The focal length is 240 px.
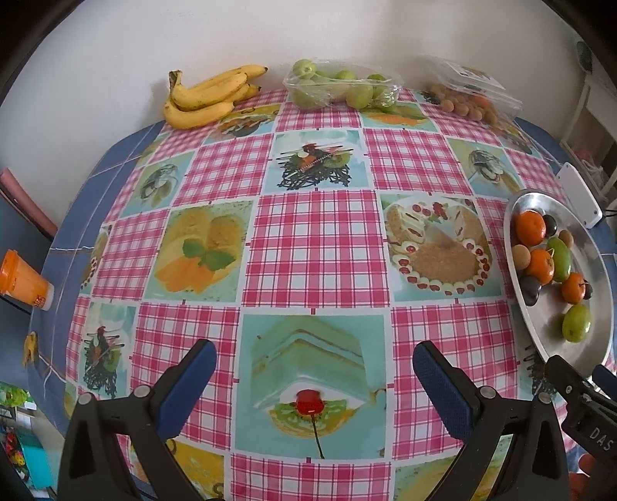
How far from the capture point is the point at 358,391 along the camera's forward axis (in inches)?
6.03

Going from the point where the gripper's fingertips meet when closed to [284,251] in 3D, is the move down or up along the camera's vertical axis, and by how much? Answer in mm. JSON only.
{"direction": "up", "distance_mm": 52}

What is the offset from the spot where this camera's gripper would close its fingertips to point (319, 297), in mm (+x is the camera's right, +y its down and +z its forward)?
(6, -14, 58)

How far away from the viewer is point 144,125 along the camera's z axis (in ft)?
1.369

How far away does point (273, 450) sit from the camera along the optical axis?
0.137m

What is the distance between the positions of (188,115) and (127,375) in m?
0.429

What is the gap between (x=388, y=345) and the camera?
0.166m

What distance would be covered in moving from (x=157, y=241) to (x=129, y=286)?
0.065 m

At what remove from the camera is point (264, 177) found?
0.255 m

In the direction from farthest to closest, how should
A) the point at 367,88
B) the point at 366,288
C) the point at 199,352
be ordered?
the point at 367,88, the point at 366,288, the point at 199,352

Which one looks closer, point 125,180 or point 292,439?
point 292,439

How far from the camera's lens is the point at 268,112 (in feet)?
1.094

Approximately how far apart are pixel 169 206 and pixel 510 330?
0.400 m

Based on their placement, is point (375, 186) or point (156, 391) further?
point (375, 186)

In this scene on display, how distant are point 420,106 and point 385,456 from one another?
0.486 m

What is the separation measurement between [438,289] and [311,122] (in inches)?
10.95

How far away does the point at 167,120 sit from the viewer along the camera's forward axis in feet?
1.098

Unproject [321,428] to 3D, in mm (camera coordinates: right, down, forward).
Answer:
(6, 113, 143)

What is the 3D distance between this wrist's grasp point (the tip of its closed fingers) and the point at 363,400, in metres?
0.072

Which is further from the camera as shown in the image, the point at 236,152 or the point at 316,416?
the point at 236,152

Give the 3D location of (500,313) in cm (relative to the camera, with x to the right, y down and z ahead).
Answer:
(16.9, 3.8, 16.2)

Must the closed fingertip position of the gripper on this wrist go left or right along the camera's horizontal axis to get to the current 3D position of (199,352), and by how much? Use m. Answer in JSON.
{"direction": "left", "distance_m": 0.047}

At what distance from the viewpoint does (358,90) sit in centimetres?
26.7

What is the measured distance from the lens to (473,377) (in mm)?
143

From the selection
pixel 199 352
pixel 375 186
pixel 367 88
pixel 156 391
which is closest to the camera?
pixel 156 391

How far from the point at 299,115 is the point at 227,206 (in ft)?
0.650

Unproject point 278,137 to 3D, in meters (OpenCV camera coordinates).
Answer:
(-0.047, -0.185, 0.287)
